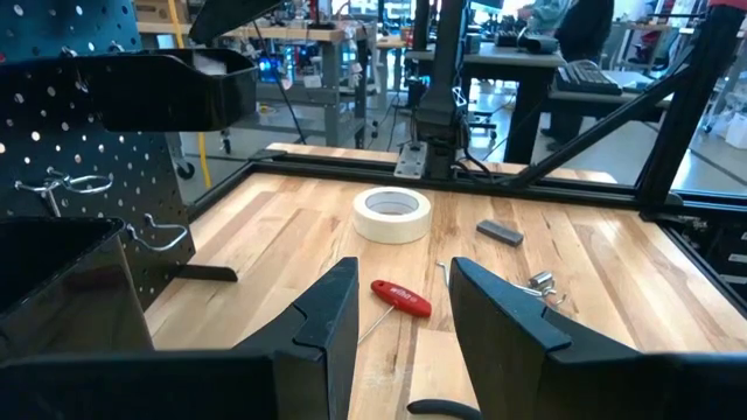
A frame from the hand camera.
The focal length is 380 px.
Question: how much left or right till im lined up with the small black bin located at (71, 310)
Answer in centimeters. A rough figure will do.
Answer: It's 16 cm to the left.

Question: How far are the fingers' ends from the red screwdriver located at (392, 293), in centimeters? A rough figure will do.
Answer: I'd put it at 32 cm.

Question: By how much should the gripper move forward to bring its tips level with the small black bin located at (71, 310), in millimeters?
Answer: 58 mm or so.

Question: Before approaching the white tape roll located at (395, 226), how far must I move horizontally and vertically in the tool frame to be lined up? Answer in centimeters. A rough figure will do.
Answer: Move 1 cm to the right and 14 cm down.

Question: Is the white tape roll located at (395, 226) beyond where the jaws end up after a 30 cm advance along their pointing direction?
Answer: Yes

